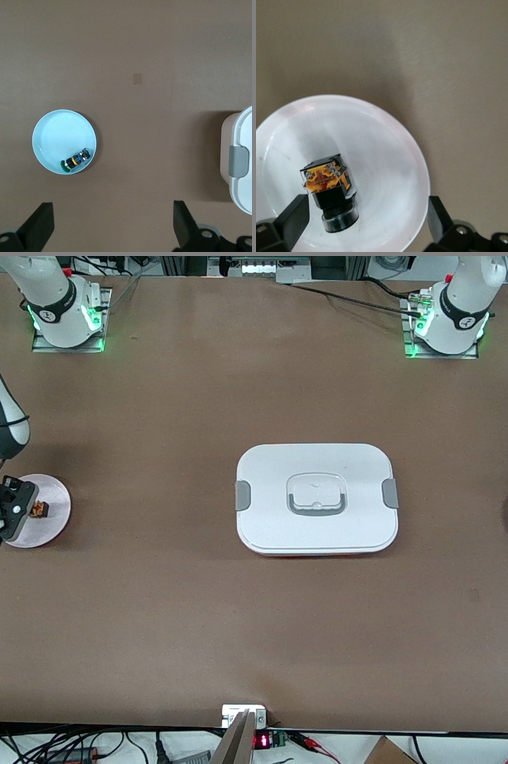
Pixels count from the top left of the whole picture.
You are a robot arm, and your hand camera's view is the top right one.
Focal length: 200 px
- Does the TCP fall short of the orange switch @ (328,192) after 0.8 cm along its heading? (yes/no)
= yes
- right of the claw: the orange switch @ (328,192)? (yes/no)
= no
